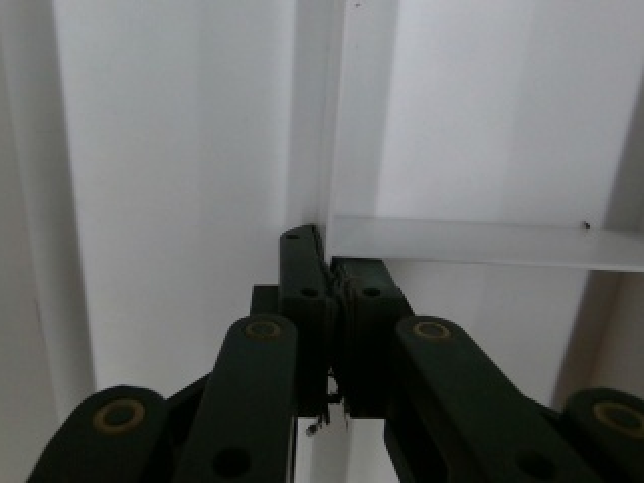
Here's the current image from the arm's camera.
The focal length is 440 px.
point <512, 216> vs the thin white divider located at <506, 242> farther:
point <512, 216>
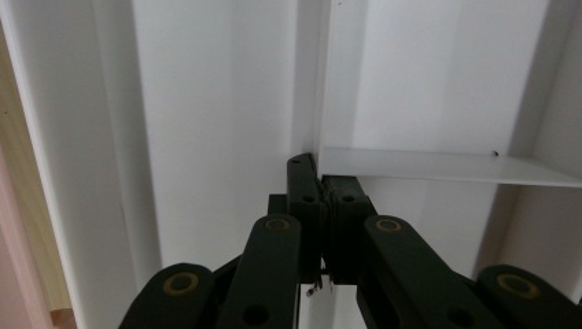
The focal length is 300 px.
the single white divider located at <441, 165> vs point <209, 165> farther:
point <209, 165>
